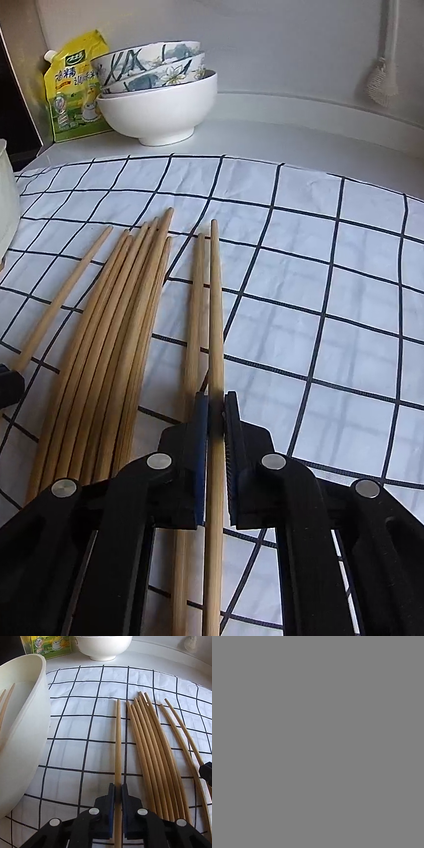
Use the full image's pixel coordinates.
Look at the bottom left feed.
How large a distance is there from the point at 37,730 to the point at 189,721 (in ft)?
0.70

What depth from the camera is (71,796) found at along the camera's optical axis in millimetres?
124

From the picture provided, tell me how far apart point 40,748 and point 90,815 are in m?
0.09

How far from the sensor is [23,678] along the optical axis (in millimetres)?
189

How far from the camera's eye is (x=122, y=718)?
17.1cm

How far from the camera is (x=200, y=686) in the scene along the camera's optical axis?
0.19 m

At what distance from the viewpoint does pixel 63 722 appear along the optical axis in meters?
0.17

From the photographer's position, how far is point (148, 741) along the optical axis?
5.82 inches

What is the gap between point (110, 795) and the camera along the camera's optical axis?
9.4 centimetres

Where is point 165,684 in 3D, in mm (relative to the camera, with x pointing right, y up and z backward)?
(106, 110, -199)

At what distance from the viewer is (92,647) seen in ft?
0.69

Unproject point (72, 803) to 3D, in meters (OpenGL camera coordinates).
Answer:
(-0.037, -0.065, -0.120)

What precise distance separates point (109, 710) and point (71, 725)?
0.187 ft

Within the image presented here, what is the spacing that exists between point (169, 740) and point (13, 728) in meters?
0.17

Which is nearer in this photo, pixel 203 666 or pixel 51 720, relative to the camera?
pixel 51 720

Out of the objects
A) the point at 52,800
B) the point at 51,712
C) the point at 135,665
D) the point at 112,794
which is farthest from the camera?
the point at 135,665

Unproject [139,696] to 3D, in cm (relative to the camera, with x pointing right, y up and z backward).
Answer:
(5.1, 7.3, -18.6)

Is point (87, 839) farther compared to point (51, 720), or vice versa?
point (51, 720)

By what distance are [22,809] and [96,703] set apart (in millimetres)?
180

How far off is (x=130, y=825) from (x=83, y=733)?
12.4cm

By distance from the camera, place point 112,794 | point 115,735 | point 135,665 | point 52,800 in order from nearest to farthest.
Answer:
point 112,794, point 52,800, point 115,735, point 135,665

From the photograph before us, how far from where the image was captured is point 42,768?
0.455ft
